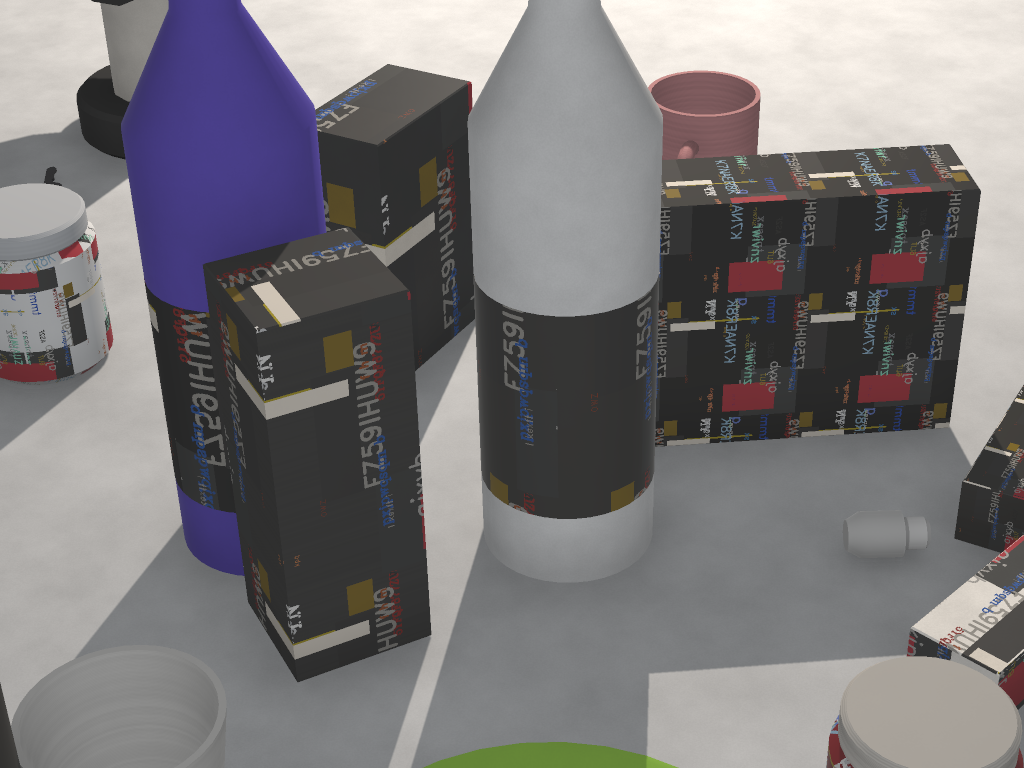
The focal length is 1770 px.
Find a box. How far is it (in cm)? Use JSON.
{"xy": [811, 293], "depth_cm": 93.7}
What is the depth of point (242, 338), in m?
0.747
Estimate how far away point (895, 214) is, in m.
0.915
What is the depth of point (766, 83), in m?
1.400
